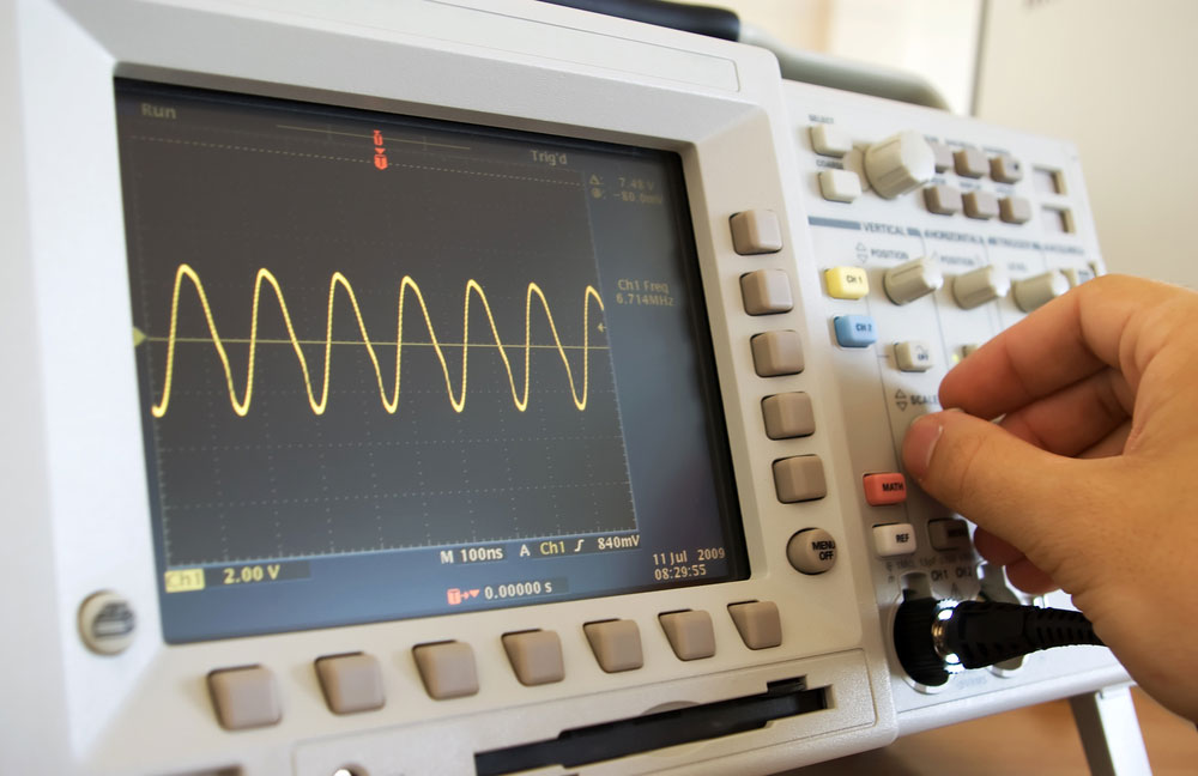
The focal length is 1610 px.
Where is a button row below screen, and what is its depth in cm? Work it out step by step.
Position in the image: (461, 673)
Opposite edges: (212, 702), (778, 620)
Size in the image = √((778 - 212)² + (702 - 620)²) = 572 px
Physical size ≈ 11.5 cm
Distance = focal length · physical size / size in the image = 1610 · 11.5 / 572 = 32.4 cm
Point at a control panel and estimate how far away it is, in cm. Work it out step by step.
Position in the image: (923, 314)
Opposite edges: (918, 108), (951, 716)
Size in the image = √((951 - 918)² + (716 - 108)²) = 609 px
Physical size ≈ 15.8 cm
Distance = focal length · physical size / size in the image = 1610 · 15.8 / 609 = 41.8 cm
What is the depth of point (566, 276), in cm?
37.4
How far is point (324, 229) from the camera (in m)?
0.347
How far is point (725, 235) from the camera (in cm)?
39.0
